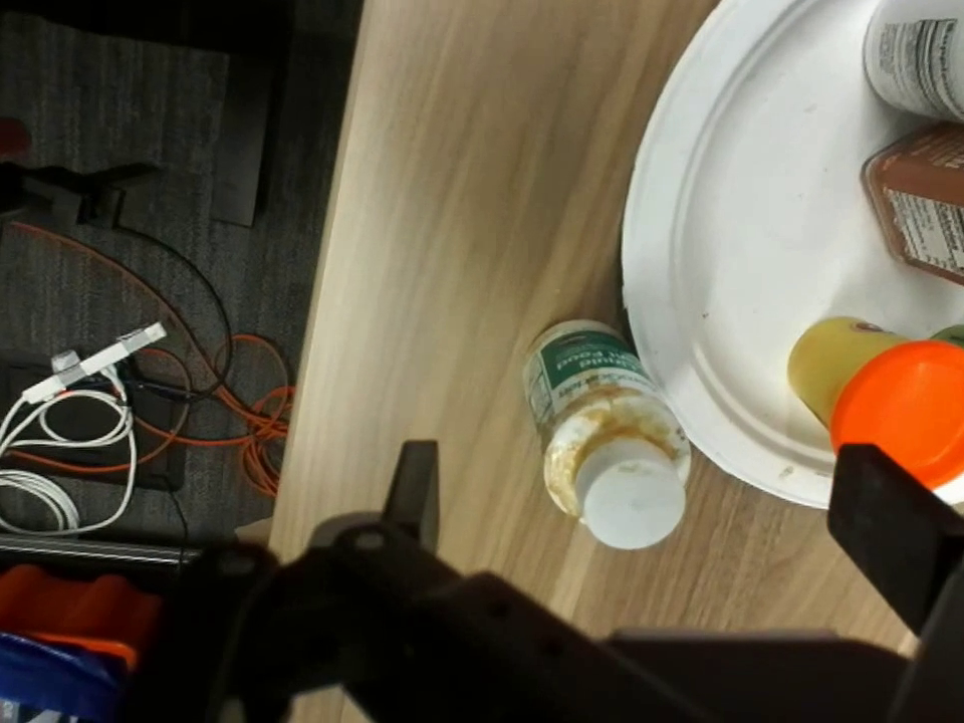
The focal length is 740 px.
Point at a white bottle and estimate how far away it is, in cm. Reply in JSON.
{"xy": [619, 455], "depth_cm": 18.7}
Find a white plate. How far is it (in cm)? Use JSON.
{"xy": [752, 247], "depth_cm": 26.1}
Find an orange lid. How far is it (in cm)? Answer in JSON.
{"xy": [918, 408], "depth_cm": 22.7}
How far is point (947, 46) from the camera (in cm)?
19.6
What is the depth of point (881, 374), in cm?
22.4
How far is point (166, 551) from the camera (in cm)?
145.2
